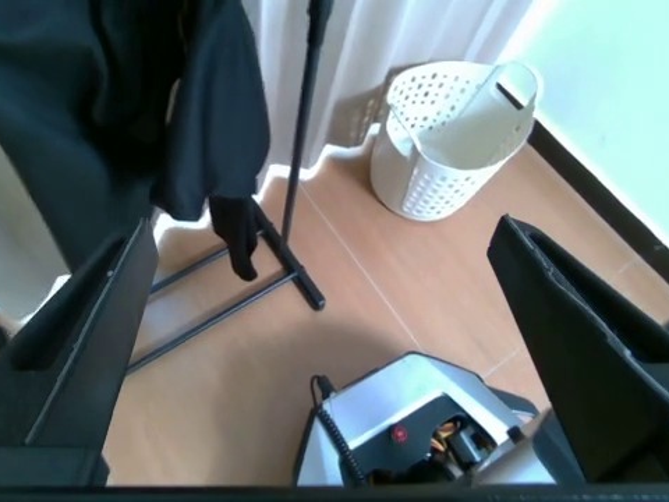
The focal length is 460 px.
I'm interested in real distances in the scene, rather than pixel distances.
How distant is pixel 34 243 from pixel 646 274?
1770mm

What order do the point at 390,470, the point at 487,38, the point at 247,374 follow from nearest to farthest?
1. the point at 390,470
2. the point at 247,374
3. the point at 487,38

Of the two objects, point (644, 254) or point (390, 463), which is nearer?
point (390, 463)

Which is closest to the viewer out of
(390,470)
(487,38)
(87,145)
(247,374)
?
(87,145)

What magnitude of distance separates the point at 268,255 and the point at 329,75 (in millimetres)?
522

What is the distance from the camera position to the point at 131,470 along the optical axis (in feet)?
3.280

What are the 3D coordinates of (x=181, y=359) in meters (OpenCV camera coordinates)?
(-0.397, 0.280, 1.142)

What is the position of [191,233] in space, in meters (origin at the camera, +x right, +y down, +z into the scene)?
(-0.419, -0.052, 1.292)

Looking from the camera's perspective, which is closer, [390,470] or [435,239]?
[390,470]

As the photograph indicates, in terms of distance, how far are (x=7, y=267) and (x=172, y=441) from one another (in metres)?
0.557

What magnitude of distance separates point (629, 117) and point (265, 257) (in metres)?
1.150

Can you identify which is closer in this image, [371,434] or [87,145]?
[87,145]

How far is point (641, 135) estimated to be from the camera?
1408mm

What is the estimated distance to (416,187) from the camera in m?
1.280

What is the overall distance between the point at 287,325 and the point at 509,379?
0.630 meters

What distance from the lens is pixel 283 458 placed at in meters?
1.076

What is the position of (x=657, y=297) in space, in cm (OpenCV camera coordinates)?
(99.9, 14.5, 149.1)

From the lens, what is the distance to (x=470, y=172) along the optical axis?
1167 millimetres

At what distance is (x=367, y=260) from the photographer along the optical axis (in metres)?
1.373

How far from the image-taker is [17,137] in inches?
13.20

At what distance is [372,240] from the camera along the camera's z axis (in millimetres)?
1410

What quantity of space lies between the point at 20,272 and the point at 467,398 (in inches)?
41.65

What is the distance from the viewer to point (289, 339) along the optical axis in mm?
1218
